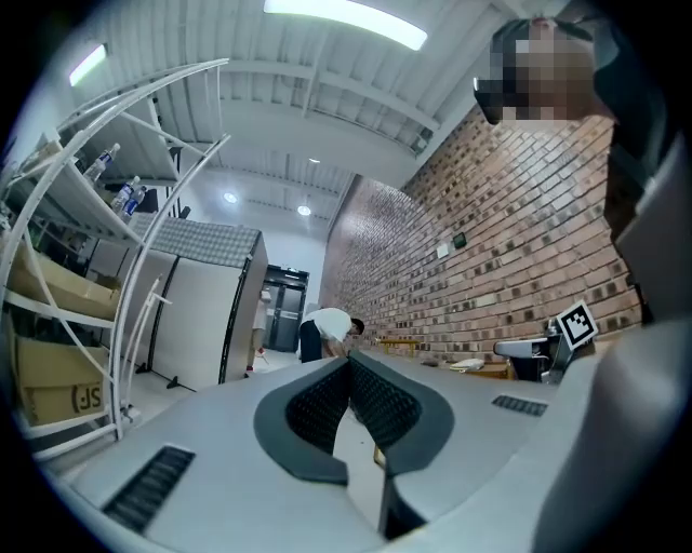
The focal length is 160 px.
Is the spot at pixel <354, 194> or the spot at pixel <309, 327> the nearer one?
The spot at pixel <309, 327>
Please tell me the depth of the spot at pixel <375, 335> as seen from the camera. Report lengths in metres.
Roughly 1.73 metres
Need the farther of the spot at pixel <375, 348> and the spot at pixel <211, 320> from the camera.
The spot at pixel <375, 348>
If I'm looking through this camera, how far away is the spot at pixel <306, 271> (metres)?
Roughly 6.15 metres
